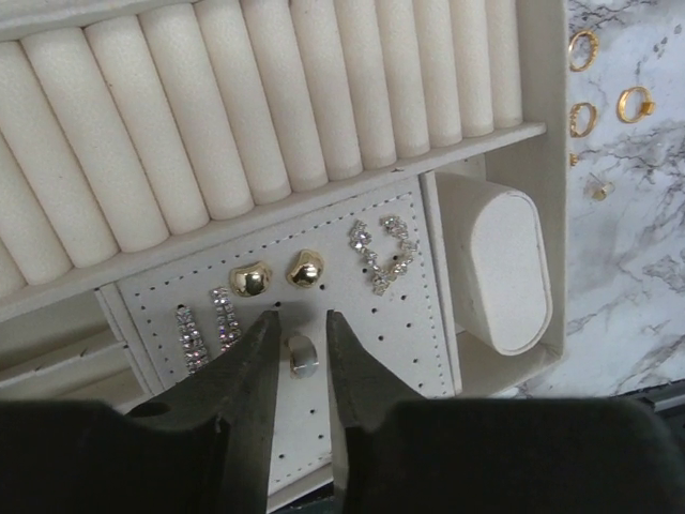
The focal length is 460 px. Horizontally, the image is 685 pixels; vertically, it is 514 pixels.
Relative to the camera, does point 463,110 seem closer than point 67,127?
No

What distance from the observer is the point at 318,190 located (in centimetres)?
14.8

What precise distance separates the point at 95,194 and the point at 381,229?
8.8 centimetres

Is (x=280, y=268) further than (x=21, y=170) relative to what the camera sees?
Yes

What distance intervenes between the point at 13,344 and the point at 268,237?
0.307 feet

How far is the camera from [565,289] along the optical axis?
19.0 cm

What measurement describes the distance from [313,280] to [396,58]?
2.97 inches

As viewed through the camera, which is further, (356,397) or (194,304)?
(194,304)

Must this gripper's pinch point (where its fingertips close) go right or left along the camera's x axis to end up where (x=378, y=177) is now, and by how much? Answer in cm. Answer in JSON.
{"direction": "right", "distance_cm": 2.4}

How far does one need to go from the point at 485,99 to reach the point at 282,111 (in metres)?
0.074

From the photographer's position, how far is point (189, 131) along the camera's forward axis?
129mm

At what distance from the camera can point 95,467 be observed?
32 mm

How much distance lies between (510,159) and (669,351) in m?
0.335

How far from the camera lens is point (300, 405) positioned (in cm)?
16.3

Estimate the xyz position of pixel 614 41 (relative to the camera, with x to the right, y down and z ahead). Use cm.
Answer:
(15.6, -12.4, 27.1)

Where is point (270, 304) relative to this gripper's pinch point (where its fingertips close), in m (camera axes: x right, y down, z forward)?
(-0.010, -0.005, 0.000)

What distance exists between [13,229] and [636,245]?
0.373 metres

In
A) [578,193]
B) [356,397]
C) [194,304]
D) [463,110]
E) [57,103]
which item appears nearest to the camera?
[356,397]

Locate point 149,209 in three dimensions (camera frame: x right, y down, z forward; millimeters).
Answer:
(-55, -14, 131)

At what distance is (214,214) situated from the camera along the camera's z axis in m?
0.140

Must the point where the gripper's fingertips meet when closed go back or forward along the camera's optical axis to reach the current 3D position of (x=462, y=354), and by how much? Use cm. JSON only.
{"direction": "forward", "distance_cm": 5.0}

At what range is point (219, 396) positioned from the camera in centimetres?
7.9

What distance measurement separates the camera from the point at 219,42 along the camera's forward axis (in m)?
0.125

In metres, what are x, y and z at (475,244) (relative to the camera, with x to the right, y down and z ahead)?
(0.047, -0.004, 0.164)

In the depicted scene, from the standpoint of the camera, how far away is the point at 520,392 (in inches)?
13.45

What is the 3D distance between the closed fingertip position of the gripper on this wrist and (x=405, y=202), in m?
0.053

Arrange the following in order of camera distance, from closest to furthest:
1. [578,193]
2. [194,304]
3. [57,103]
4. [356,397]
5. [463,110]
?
[356,397], [57,103], [194,304], [463,110], [578,193]
